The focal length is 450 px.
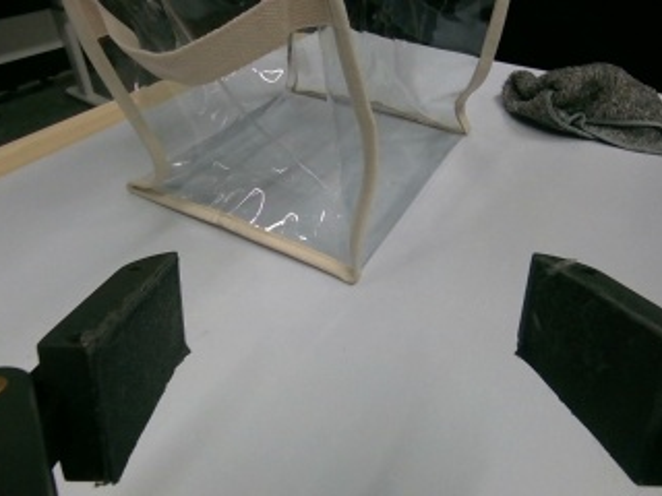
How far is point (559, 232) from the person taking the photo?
346mm

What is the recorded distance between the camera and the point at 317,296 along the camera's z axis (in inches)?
11.23

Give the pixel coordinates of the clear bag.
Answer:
[288, 164]

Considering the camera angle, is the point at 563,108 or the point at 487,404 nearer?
the point at 487,404

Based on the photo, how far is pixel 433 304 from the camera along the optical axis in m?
0.286

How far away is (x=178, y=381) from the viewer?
0.234 meters

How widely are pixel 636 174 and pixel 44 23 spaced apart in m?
2.443

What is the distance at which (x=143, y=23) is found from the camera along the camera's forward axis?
0.262 metres

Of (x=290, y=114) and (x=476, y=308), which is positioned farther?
(x=290, y=114)

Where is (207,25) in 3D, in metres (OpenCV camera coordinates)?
(-0.066, -0.119, 0.238)

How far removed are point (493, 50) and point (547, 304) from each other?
348 millimetres

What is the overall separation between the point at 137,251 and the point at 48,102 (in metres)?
2.205

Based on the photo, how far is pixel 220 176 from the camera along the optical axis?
37.8 centimetres

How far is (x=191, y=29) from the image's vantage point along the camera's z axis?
24.4 cm

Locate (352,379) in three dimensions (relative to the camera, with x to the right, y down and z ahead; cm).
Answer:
(1.1, 7.1, 24.2)

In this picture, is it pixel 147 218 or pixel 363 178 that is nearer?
pixel 363 178

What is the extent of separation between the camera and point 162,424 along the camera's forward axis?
0.216 metres

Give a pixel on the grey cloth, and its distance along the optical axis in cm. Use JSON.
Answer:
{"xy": [592, 100], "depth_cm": 45.1}

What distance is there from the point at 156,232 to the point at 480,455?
25.1cm
